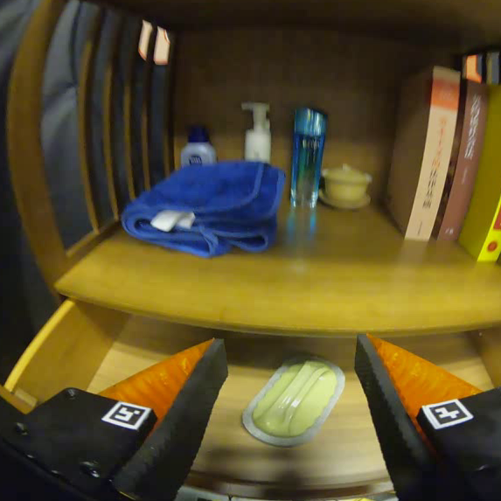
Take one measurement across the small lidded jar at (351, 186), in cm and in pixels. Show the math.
Real size ≈ 8.0 cm
Opposite edges: (321, 184), (368, 188)
Size in the image = √((368 − 321)² + (188 − 184)²) = 47 px
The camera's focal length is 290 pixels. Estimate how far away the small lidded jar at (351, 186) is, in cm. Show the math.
Distance = focal length × real size ÷ size in the image = 290 × 8.0 ÷ 47 = 49.4 cm
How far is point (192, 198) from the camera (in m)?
0.33
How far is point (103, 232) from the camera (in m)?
0.32
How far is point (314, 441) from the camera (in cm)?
20.5
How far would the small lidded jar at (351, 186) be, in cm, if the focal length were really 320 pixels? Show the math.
Distance = focal length × real size ÷ size in the image = 320 × 8.0 ÷ 47 = 54.5 cm
